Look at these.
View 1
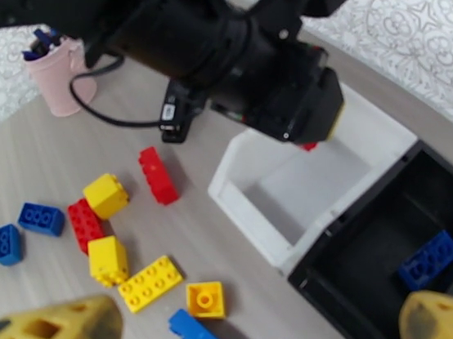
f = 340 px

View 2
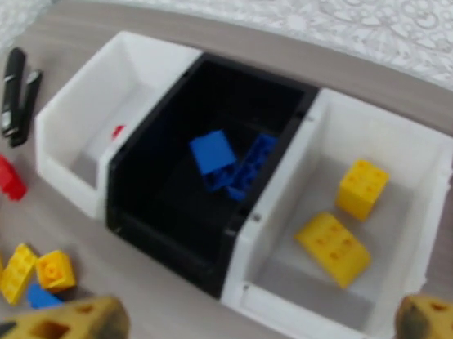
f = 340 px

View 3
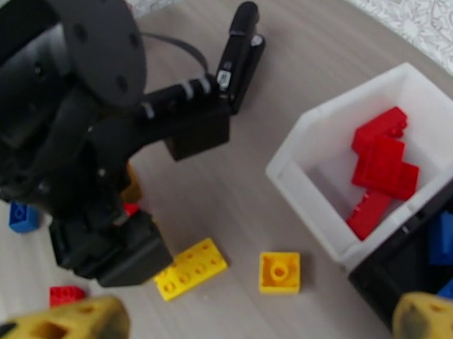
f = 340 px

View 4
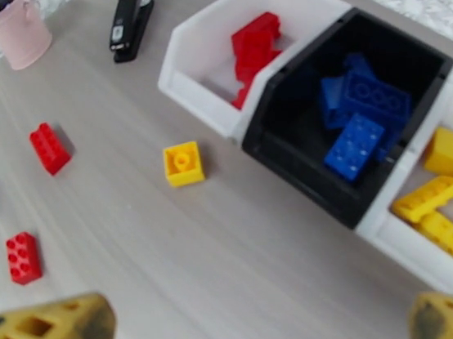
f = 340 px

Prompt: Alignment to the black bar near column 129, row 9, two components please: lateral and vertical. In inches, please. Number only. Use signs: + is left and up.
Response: [7.3, 2.7]

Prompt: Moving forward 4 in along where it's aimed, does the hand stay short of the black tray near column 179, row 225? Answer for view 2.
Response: Yes.

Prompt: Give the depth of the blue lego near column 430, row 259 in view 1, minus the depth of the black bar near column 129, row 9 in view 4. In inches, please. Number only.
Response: -4.5

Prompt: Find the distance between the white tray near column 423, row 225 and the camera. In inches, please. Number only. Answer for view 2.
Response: 8.3

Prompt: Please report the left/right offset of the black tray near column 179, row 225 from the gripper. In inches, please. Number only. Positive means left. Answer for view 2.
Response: 3.1

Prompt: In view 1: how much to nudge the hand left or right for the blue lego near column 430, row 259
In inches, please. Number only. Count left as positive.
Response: -6.4

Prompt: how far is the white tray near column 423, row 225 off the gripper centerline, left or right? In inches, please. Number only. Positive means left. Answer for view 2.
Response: -4.2

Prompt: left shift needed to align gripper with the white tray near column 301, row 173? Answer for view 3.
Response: No.

